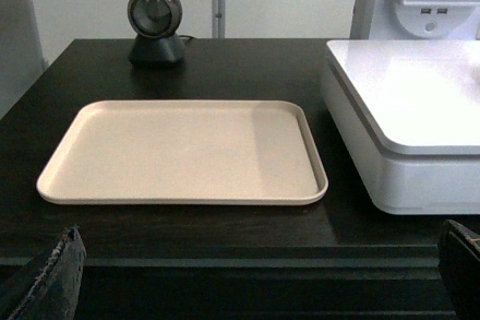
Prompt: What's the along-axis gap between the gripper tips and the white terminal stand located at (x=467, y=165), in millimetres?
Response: It's 235 millimeters.

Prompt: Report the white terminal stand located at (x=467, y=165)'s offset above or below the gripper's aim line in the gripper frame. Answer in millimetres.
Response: Move 136 millimeters down.

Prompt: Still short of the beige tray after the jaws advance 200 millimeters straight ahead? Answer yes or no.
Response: yes

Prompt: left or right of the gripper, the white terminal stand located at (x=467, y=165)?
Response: Right for the white terminal stand located at (x=467, y=165).

